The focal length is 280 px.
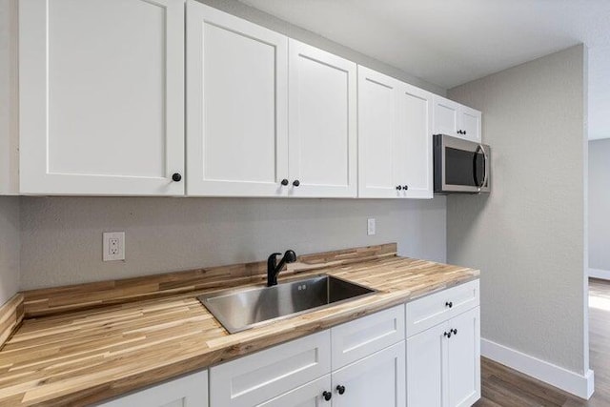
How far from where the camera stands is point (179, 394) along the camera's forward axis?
79cm

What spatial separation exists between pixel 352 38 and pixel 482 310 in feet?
8.20

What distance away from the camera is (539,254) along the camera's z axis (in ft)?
7.11

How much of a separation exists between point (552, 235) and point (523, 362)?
1028 mm

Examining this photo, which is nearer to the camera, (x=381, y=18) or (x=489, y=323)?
(x=381, y=18)

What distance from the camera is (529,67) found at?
7.30ft

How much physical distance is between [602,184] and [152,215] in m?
6.55

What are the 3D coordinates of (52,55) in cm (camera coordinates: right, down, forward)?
(-76, -45, 86)

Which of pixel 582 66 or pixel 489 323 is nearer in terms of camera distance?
pixel 582 66

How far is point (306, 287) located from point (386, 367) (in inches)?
22.3

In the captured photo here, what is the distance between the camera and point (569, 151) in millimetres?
2016

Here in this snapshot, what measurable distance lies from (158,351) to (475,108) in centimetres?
293

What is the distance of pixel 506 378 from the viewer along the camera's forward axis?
7.13 feet

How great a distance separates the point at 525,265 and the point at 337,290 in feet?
5.51

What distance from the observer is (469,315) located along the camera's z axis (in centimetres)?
172

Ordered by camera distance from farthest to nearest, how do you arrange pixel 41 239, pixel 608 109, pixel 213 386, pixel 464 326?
pixel 608 109
pixel 464 326
pixel 41 239
pixel 213 386

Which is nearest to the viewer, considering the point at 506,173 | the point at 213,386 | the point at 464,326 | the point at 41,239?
the point at 213,386

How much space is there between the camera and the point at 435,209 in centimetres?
267

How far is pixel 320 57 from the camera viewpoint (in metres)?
1.43

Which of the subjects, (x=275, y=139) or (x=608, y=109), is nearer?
(x=275, y=139)

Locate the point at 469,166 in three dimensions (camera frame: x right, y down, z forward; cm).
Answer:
(129, -29, 222)

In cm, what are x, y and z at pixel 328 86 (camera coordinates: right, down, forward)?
(12, -61, 147)

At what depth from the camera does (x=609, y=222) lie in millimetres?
4602
